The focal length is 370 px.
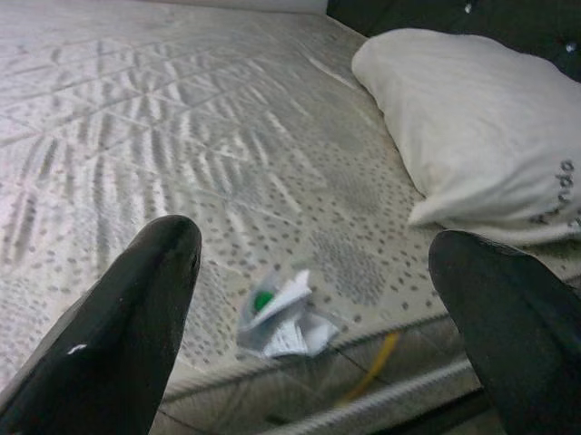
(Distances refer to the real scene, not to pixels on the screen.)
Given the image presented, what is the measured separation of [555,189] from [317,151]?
322mm

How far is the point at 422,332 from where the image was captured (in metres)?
0.358

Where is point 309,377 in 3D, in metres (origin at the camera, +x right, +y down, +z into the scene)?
(0.013, 0.136, 0.313)

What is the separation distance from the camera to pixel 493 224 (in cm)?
45.9

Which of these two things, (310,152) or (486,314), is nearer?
(486,314)

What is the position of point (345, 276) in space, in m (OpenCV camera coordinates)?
(0.054, 0.061, 0.382)

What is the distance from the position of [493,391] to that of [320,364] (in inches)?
10.05

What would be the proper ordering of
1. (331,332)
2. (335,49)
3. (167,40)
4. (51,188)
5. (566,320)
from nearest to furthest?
(566,320), (331,332), (51,188), (167,40), (335,49)

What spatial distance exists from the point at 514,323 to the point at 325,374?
0.903 ft

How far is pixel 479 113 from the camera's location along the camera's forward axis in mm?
486

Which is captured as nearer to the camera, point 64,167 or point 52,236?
point 52,236

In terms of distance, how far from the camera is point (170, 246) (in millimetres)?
83

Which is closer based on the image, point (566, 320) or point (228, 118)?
point (566, 320)

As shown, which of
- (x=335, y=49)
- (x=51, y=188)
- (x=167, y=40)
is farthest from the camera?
(x=335, y=49)

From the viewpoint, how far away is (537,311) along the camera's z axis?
0.212 feet

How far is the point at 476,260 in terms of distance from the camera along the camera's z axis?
0.084 meters

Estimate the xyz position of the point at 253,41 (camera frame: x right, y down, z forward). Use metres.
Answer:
(-0.113, -0.507, 1.050)

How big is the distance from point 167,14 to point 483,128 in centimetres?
106.9

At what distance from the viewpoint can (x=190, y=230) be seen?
0.096 meters

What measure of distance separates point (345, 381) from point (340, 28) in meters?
1.330

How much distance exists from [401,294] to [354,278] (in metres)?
0.050

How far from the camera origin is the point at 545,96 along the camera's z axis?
1.616 ft

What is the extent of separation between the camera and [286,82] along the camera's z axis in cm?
82.9
